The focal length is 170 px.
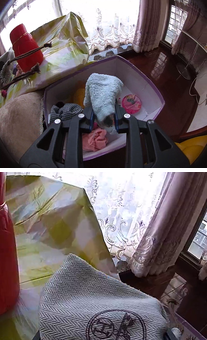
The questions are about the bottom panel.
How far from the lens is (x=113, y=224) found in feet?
3.80

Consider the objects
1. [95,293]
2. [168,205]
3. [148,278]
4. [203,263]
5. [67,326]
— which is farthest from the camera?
[203,263]

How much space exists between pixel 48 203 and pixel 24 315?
34.4 centimetres

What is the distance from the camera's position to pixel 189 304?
144.4 cm

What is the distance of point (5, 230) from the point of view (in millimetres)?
203

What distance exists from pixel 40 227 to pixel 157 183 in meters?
0.98

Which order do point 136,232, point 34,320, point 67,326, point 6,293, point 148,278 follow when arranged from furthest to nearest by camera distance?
point 148,278
point 136,232
point 34,320
point 6,293
point 67,326

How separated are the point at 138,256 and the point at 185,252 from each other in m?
1.06

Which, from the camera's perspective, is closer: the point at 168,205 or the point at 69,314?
the point at 69,314

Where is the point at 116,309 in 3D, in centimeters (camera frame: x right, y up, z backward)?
(0.8, -3.1, -9.7)

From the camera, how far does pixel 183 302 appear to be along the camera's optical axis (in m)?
1.44

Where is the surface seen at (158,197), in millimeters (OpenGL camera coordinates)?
(406, 443, -1197)

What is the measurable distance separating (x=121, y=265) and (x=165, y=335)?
1.41 meters

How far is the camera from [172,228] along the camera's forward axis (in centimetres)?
125.4

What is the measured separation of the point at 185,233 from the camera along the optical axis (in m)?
1.42

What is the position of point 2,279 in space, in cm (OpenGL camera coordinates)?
(-14.1, -2.8, -21.1)

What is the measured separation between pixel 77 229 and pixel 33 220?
0.16 metres

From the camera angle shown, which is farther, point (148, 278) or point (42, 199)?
point (148, 278)

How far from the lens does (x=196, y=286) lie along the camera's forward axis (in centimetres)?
176.0

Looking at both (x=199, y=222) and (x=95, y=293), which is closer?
(x=95, y=293)

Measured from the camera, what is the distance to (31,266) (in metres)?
0.37

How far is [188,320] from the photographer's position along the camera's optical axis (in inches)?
49.69

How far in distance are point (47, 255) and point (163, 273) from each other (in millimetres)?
1591
